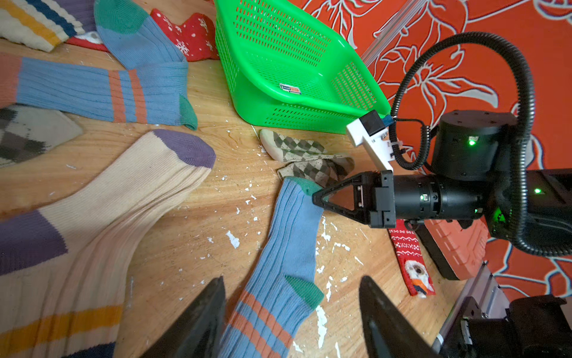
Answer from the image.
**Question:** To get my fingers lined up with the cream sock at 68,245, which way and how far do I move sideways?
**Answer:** 0.172 metres left

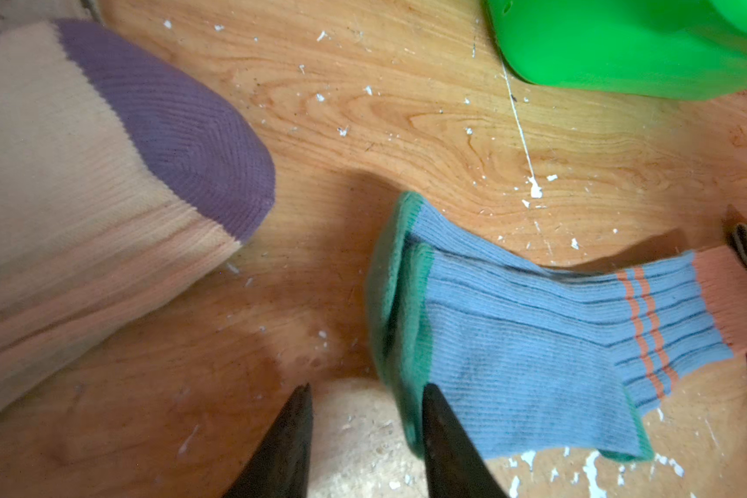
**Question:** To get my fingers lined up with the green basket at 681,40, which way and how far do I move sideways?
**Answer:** 0.159 metres right

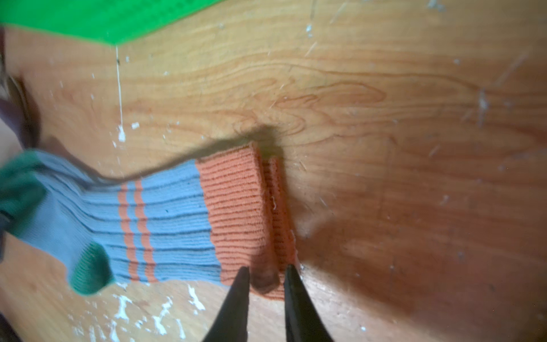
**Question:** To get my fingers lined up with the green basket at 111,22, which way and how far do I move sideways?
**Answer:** 0.101 metres left

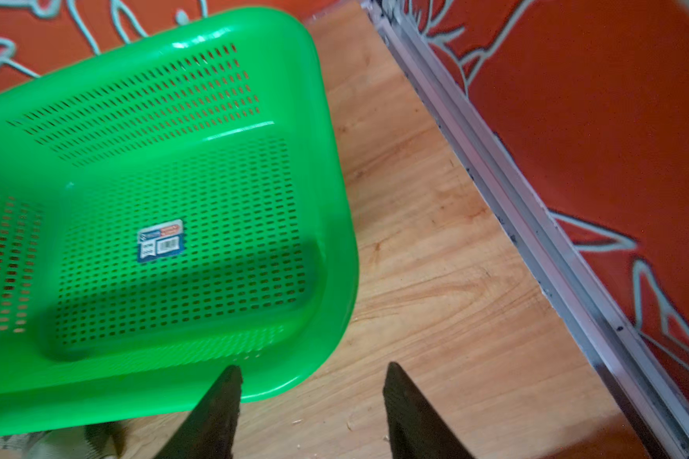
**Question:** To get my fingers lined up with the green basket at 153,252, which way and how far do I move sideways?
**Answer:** 0.171 metres left

